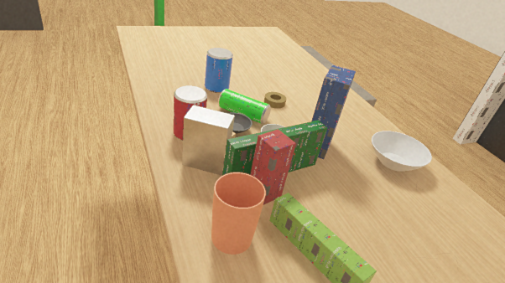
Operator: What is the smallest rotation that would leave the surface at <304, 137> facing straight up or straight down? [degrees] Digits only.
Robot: 89
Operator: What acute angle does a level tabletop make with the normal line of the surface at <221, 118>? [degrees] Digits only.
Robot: 90
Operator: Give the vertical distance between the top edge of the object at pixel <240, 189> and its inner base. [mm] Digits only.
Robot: 108
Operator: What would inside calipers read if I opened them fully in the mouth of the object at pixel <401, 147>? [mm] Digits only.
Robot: 134
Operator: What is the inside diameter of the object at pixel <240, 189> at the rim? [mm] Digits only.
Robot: 77
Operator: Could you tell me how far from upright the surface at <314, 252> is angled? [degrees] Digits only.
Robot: 0
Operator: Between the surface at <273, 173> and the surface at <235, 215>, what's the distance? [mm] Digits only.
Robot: 147
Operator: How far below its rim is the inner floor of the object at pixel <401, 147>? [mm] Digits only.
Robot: 43
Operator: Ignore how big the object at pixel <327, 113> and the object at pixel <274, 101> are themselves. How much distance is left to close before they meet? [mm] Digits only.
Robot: 140
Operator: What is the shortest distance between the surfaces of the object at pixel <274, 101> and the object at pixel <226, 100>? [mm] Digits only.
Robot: 61
